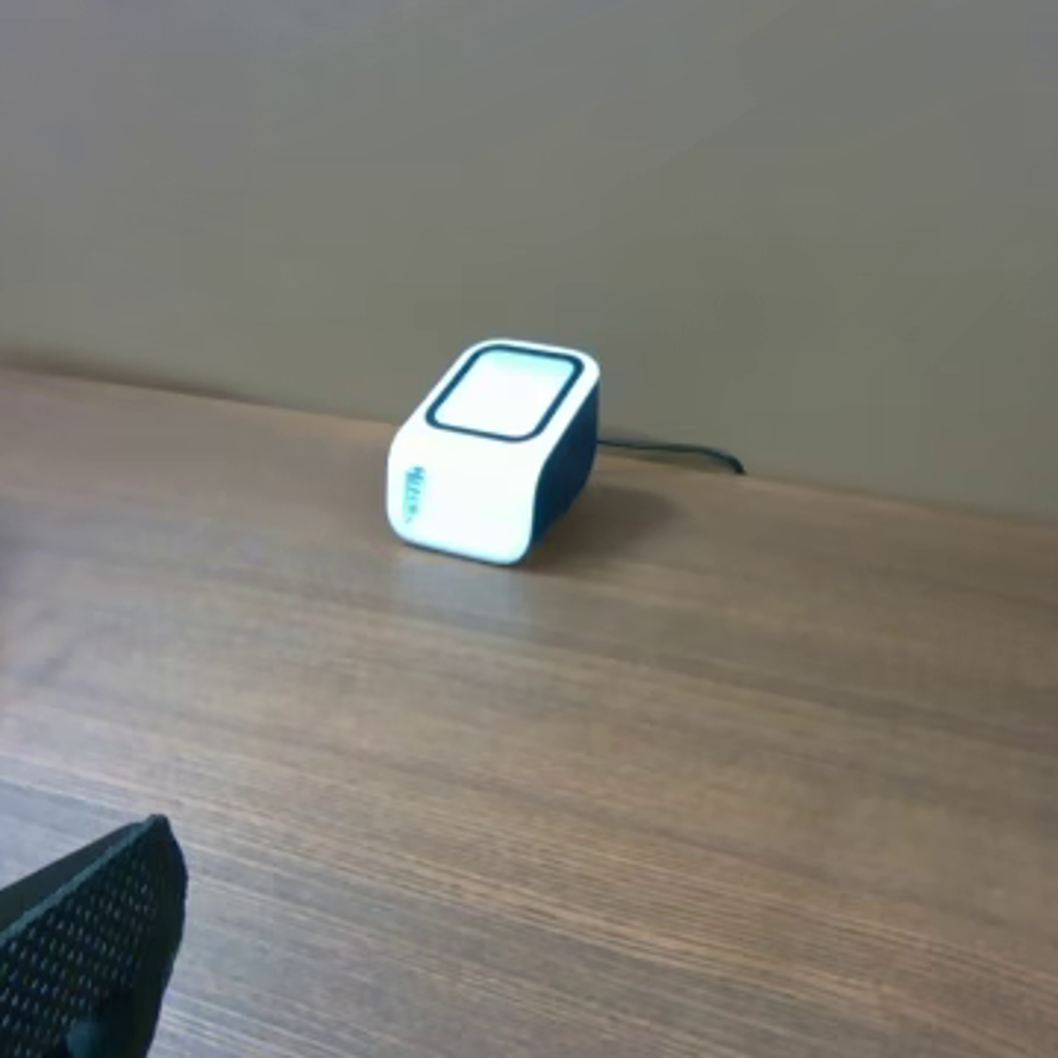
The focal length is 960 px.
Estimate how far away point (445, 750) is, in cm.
37.8
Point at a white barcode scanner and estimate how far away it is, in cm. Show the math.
Pixel: (495, 442)
Edges: (400, 429), (590, 467)
Size in the image = √((590 − 400)² + (467 − 429)²) = 194 px
Real size ≈ 10.8 cm
Depth = focal length × real size / size in the image = 960 × 10.8 / 194 = 53.4 cm
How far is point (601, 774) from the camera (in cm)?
37.2
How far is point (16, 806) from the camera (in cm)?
34.1
